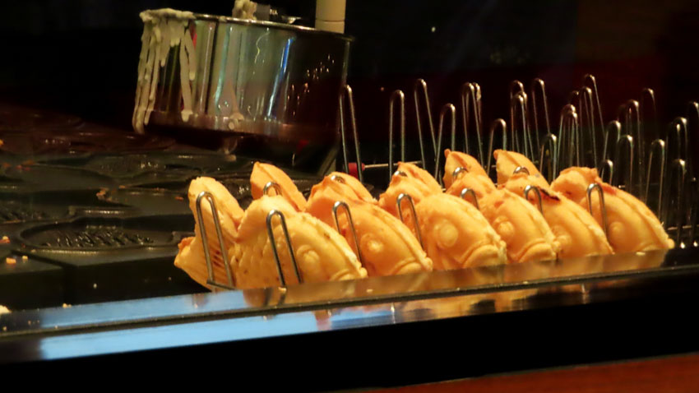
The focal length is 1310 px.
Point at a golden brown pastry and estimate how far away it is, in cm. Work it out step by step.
Pixel: (304, 242)
Opposite edges: (237, 240), (358, 261)
Size in the image = √((358 − 237)² + (261 − 240)²) = 123 px
Actual size ≈ 9.7 cm
Distance = focal length × actual size / size in the image = 1310 × 9.7 / 123 = 103.3 cm
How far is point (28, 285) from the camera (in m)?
1.175
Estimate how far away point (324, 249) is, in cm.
101.5
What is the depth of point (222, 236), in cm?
107.0
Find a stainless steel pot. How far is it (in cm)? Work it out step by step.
Pixel: (240, 82)
Opposite edges: (140, 67), (337, 95)
Size in the image = √((337 − 140)² + (95 − 67)²) = 199 px
Actual size ≈ 19.2 cm
Distance = focal length × actual size / size in the image = 1310 × 19.2 / 199 = 126.4 cm
